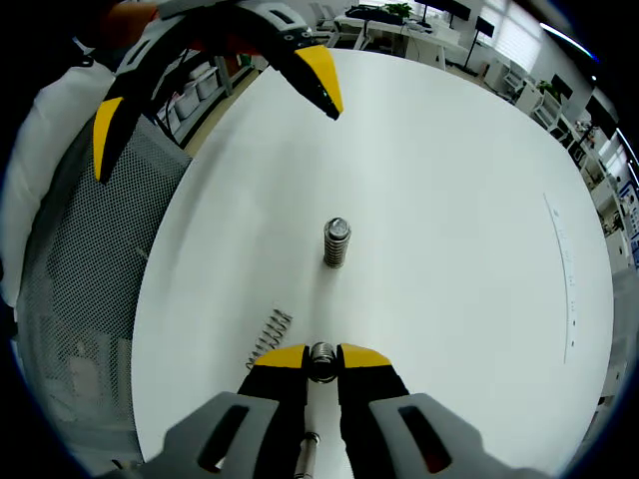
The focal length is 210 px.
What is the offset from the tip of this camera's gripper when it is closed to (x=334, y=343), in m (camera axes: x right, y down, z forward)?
(0.004, 0.011, 0.022)

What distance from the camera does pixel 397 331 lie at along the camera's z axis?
0.491 ft

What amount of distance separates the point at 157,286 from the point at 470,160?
41.4 centimetres

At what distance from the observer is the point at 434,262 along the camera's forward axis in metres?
0.170

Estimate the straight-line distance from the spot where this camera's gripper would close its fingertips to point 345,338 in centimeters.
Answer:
2.8

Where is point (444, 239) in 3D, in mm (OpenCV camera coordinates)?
(117, -8, 179)

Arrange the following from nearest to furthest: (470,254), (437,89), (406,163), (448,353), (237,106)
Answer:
(448,353)
(470,254)
(406,163)
(237,106)
(437,89)

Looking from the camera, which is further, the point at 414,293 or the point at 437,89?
the point at 437,89

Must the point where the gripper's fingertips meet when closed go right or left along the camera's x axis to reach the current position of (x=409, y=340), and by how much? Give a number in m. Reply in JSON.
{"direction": "right", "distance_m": 0.065}

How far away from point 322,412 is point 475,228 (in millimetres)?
229

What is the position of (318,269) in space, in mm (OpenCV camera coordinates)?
(-5, 18, 169)

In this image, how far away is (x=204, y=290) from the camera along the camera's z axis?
0.162m

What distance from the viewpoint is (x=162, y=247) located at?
0.177m

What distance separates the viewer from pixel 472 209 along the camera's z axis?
0.193m

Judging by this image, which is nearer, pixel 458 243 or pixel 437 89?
pixel 458 243

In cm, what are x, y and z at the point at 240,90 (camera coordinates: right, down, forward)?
(-89.7, -168.4, 165.8)

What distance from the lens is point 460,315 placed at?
5.97 inches

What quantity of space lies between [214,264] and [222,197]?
7.4 cm

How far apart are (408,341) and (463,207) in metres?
0.156

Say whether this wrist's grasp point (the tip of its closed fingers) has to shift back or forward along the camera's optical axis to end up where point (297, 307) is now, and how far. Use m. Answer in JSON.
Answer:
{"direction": "forward", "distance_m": 0.032}

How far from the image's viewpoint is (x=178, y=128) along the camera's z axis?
3.922ft

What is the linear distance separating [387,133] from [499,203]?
0.175 metres

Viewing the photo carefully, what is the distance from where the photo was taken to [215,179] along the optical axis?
0.208m

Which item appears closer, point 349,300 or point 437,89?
point 349,300

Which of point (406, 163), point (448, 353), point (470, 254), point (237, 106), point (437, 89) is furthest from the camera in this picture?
point (437, 89)

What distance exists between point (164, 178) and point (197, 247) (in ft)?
0.424

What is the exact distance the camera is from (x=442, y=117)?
0.262 meters
